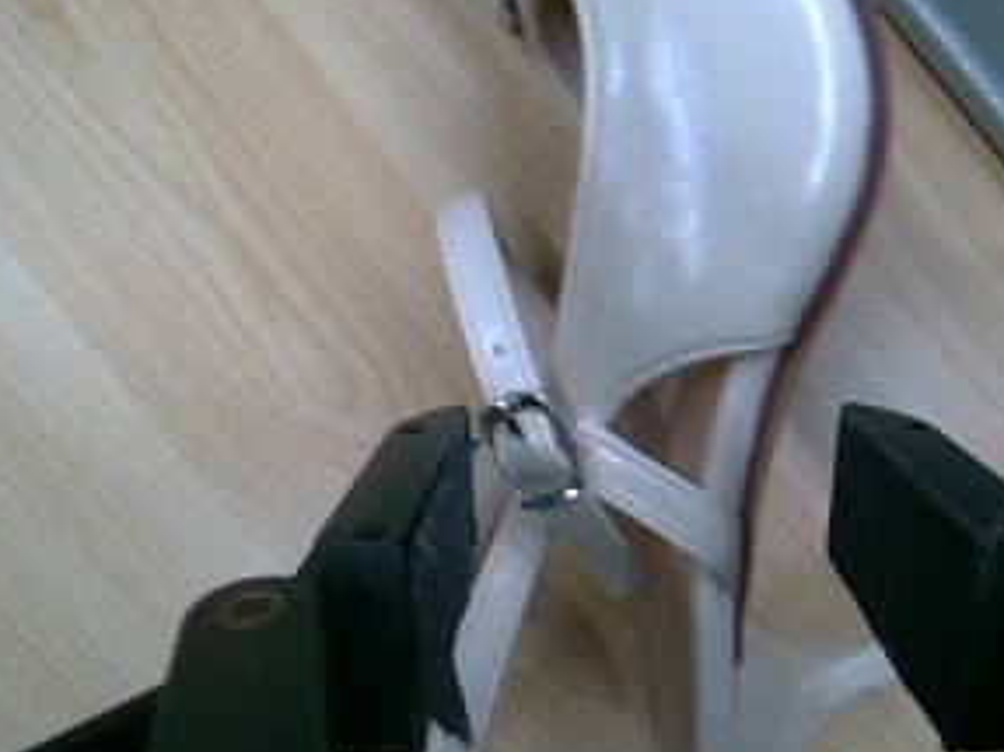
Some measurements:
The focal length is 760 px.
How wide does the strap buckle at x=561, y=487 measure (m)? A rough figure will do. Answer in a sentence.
The estimated width of the strap buckle at x=561, y=487 is 0.01 metres.
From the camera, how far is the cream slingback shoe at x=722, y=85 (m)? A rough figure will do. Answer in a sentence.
The z-distance from the camera to the cream slingback shoe at x=722, y=85 is 0.11 metres.
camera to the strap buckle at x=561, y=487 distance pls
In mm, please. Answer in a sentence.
The strap buckle at x=561, y=487 has a depth from the camera of 117 millimetres.
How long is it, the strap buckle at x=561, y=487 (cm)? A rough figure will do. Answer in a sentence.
The longest side of the strap buckle at x=561, y=487 is approximately 2 centimetres.
